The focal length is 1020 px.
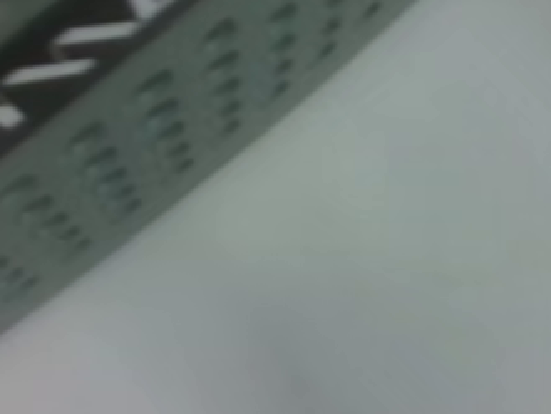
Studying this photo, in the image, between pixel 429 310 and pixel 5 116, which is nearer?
pixel 5 116

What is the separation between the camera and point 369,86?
20.1cm

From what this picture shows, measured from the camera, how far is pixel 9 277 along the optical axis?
0.145m

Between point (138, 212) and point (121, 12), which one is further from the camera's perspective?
point (138, 212)

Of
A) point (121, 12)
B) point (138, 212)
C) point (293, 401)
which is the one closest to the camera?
point (121, 12)

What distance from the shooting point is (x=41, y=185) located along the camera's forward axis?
0.120 metres

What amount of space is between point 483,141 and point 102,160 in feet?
0.312

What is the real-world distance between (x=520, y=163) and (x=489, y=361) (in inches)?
1.52

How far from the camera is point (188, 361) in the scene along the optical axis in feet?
0.624

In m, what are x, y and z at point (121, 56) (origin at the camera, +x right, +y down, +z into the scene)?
(-0.016, -0.015, 0.104)

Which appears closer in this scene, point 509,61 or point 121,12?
point 121,12

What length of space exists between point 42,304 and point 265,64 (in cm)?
6.9

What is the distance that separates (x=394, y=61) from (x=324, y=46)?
44 mm

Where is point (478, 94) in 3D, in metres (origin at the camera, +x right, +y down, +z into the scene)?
(0.039, -0.022, 0.201)

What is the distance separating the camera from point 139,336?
191 mm

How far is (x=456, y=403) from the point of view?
0.191 m

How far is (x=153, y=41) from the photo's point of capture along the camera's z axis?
0.106 meters

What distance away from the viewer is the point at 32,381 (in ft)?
0.618

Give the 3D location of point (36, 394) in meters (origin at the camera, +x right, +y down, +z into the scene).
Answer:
(-0.044, 0.035, 0.188)

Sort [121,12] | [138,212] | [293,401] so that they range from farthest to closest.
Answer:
1. [293,401]
2. [138,212]
3. [121,12]

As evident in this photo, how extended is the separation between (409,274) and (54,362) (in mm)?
69

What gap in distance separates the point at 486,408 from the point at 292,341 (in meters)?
0.038

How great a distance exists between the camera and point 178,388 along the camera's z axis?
0.189 metres
